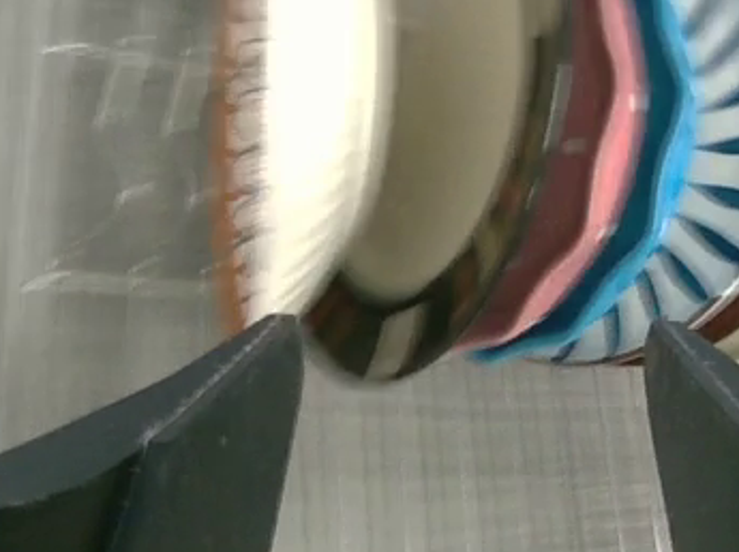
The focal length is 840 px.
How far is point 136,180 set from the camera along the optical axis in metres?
0.405

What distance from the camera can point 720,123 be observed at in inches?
13.14

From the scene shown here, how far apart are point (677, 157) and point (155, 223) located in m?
0.238

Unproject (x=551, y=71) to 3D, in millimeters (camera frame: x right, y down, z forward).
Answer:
(54, -61, 243)

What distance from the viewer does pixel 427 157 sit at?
30.6cm

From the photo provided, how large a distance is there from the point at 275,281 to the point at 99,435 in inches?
6.01

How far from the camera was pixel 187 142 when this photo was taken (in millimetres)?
419

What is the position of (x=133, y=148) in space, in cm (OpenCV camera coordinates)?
(-10.9, -6.0, 40.9)

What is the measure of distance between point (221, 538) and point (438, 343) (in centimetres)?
17.8

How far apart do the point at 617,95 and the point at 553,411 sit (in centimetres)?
22.0

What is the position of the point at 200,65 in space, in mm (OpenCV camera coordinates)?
(-84, -106, 431)

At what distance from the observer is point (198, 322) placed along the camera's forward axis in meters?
0.399

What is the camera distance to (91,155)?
40.2 cm

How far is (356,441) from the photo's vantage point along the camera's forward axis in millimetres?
409

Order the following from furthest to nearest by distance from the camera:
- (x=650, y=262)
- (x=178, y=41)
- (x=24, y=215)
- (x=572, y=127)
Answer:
(x=178, y=41), (x=24, y=215), (x=650, y=262), (x=572, y=127)

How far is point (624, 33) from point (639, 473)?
0.271 metres

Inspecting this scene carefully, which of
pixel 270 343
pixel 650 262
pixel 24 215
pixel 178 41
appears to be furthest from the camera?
pixel 178 41

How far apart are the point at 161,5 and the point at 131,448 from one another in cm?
38.3

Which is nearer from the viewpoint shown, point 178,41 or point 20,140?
point 20,140

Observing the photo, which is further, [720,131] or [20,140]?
[20,140]

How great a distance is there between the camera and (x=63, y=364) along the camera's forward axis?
375 mm

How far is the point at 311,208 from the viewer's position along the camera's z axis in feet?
0.846

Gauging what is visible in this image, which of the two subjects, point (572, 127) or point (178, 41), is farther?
point (178, 41)
